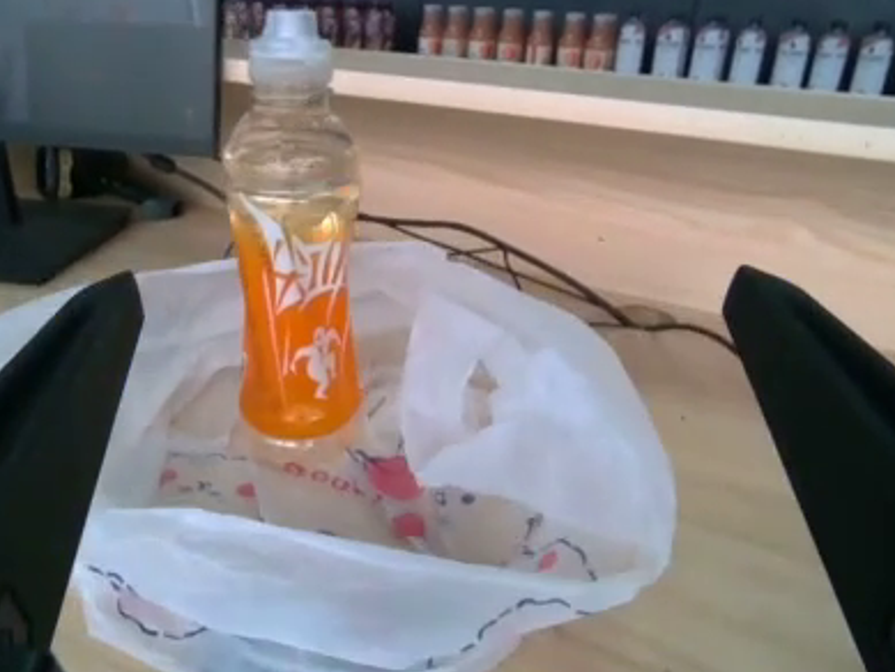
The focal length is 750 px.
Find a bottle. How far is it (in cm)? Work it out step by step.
Location: (291, 150)
Endpoints: (280, 11), (309, 448)
Apparent size = √((309 - 280)² + (448 - 11)²) = 438 px
Real size ≈ 22.1 cm
Distance = focal length · real size / apparent size = 750 · 22.1 / 438 = 37.8 cm
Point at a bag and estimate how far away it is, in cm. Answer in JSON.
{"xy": [353, 576], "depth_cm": 27.7}
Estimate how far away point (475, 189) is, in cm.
65.7
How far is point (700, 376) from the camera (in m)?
0.514
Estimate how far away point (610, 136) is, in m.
0.585
